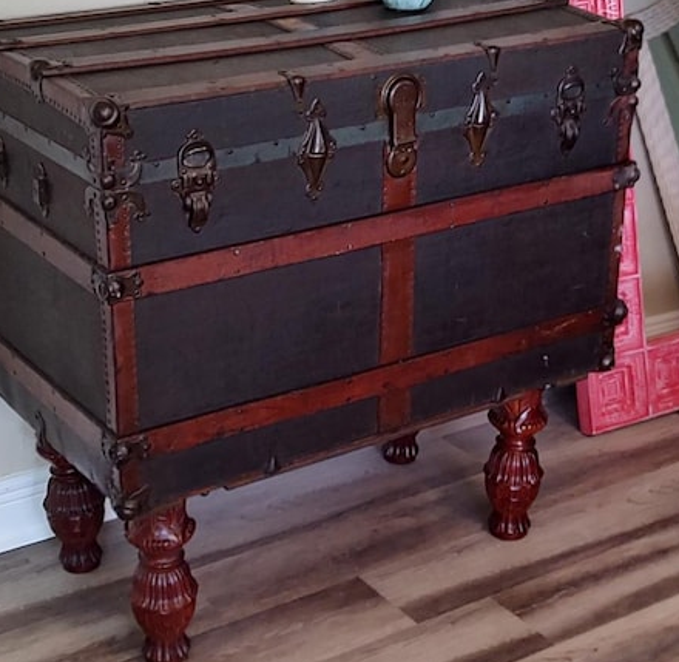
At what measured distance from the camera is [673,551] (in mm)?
2565

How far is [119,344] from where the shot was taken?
6.15ft

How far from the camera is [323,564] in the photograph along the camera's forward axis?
2.50 meters

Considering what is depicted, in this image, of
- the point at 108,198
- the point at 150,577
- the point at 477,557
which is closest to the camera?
the point at 108,198

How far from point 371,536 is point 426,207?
761mm

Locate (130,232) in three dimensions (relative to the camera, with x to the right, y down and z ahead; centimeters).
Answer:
(-28, -13, 183)

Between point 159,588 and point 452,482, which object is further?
point 452,482

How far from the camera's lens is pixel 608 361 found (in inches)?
98.2

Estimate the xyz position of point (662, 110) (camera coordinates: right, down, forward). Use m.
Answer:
(0.71, -0.49, 3.00)

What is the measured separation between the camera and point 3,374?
2.28 m

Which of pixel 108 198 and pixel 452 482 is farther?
pixel 452 482

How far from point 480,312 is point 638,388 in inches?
34.1

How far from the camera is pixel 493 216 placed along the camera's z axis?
2.20m

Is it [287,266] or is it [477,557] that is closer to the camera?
[287,266]

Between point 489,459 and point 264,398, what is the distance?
665mm

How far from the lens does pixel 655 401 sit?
9.95 ft

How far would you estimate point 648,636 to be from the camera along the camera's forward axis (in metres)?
2.31

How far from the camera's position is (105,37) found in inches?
82.5

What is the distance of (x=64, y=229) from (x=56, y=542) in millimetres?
839

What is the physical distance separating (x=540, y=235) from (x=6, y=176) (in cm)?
88

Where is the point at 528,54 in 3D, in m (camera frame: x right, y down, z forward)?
(0.30, -0.43, 2.14)

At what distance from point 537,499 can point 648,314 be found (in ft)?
1.82

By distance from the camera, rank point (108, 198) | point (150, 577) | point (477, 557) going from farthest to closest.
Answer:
point (477, 557)
point (150, 577)
point (108, 198)
